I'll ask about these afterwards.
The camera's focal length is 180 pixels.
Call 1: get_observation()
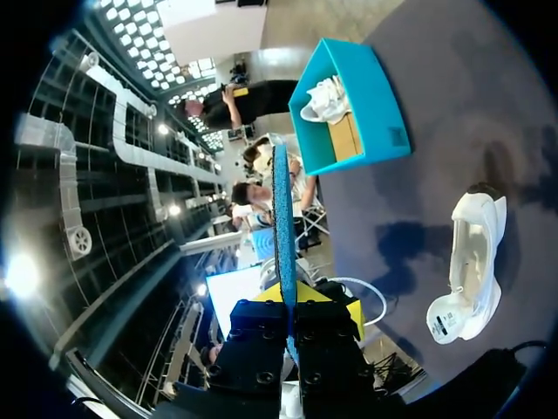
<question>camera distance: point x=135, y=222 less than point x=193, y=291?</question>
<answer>yep</answer>
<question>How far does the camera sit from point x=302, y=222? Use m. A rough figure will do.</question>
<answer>about 2.8 metres</answer>
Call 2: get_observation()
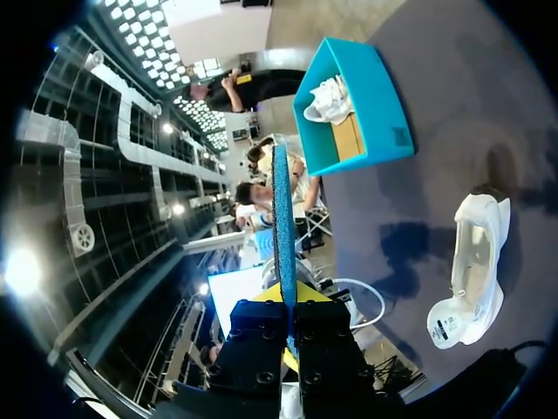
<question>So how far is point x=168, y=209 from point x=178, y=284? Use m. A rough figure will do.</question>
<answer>about 2.7 metres</answer>
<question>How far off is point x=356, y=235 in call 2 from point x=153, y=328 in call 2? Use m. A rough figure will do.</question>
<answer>about 5.7 metres</answer>
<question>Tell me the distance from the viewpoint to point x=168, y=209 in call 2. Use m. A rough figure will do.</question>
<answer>about 5.6 metres</answer>
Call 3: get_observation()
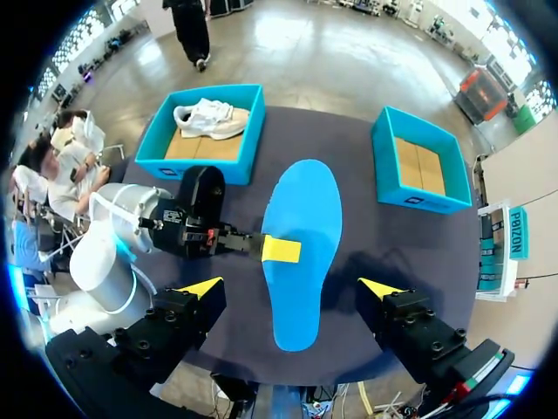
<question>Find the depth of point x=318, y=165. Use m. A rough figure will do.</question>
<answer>about 0.2 metres</answer>
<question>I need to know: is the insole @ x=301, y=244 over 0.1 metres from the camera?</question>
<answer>yep</answer>
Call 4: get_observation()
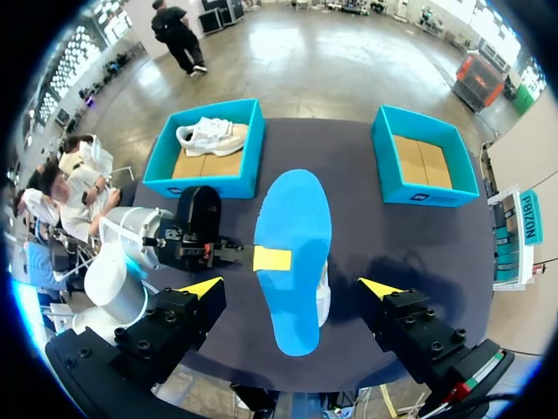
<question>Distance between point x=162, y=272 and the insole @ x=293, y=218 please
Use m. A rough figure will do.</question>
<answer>about 0.6 metres</answer>
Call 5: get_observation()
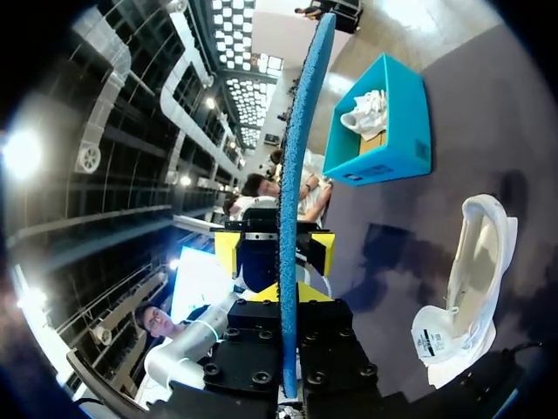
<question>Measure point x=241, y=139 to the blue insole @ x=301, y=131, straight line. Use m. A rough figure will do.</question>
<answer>about 8.6 metres</answer>
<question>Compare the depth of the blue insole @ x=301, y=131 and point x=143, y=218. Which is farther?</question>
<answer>point x=143, y=218</answer>
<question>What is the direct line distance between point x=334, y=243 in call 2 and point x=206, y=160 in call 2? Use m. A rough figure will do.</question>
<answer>about 7.8 metres</answer>
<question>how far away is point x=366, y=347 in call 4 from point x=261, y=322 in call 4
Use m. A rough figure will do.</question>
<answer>about 0.3 metres</answer>
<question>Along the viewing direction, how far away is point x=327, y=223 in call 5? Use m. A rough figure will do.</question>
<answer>about 0.9 metres</answer>
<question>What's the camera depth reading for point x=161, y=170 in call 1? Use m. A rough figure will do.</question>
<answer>about 5.3 metres</answer>
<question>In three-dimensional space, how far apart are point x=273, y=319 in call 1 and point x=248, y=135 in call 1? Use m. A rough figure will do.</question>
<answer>about 7.8 metres</answer>
